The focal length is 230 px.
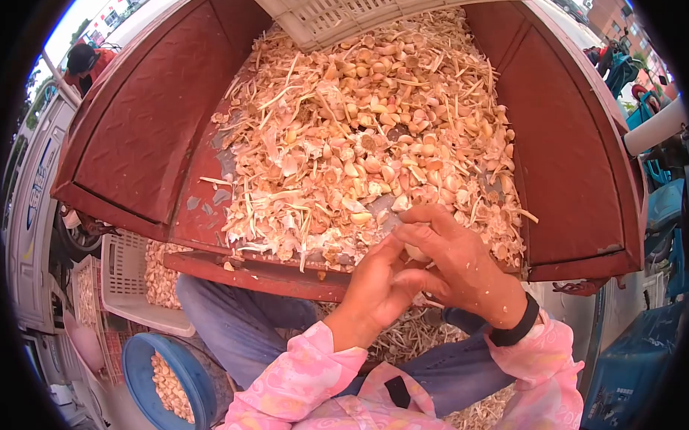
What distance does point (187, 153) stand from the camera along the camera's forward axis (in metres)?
0.322

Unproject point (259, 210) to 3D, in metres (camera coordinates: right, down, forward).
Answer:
(-0.117, -0.006, 0.302)

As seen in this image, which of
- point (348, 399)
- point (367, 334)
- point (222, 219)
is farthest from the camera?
point (222, 219)

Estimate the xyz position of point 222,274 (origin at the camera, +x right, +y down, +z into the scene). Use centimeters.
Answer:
(-17.7, 8.6, 29.2)

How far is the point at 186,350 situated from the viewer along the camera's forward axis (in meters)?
0.386

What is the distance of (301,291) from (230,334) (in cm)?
18.5

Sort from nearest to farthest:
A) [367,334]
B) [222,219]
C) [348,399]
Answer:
[367,334] → [348,399] → [222,219]

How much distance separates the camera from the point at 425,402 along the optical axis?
25.3 centimetres

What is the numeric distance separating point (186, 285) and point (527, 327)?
511 mm

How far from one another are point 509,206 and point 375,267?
279mm

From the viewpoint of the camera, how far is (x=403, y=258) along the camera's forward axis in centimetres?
26.1

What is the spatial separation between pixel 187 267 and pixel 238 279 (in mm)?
95

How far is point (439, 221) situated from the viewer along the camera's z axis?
200 millimetres

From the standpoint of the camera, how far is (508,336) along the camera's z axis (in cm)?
17.2

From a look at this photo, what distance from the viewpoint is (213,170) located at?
34.4 cm

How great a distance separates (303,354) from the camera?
0.653ft

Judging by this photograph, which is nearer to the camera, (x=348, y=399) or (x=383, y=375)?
(x=348, y=399)

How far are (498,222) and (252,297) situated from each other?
486 millimetres

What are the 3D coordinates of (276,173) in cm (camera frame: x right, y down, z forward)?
(-9.4, -5.7, 30.5)

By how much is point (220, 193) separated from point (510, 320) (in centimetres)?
42.7

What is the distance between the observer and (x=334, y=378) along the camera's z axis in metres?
0.192

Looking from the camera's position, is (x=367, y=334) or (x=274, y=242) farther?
(x=274, y=242)
